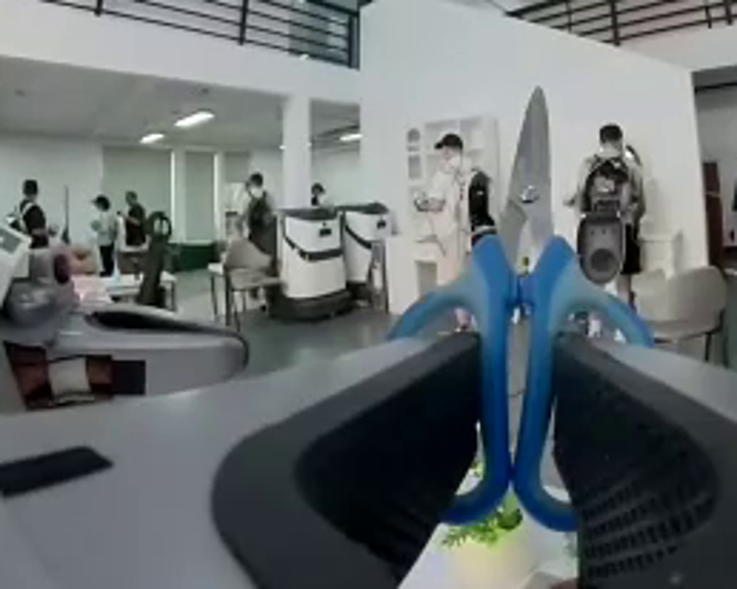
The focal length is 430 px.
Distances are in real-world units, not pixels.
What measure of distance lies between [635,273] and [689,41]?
2.759 metres

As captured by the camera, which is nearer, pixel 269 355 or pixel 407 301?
pixel 269 355

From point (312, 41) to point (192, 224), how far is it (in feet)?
16.550

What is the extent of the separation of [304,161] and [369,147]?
79.1cm

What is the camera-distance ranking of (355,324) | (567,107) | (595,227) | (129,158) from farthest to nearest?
(129,158) > (355,324) > (567,107) > (595,227)

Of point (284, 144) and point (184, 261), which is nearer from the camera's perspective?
point (284, 144)

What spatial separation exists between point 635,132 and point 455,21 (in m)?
2.166

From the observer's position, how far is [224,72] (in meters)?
4.148

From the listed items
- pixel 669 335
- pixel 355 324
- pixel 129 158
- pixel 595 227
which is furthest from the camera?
pixel 129 158

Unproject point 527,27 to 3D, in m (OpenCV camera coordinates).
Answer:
(1.298, -2.291, 3.094)

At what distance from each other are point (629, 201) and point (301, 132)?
12.253 ft

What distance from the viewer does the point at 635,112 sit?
2674 mm

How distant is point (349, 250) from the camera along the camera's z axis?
484.1cm

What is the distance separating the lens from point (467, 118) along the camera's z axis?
149.28 inches

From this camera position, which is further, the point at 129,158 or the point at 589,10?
the point at 129,158

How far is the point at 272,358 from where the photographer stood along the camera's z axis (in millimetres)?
3608

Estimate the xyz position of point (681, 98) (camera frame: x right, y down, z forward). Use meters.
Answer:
(2.287, -1.330, 2.398)

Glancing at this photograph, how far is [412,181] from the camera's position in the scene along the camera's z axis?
4.438m

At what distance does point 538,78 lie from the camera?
10.388ft

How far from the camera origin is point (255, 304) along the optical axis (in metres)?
5.201

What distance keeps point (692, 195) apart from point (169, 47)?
4799 millimetres

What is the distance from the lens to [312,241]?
4340mm

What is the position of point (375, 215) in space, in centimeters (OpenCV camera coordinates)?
(5.8, -81.1, 466.7)
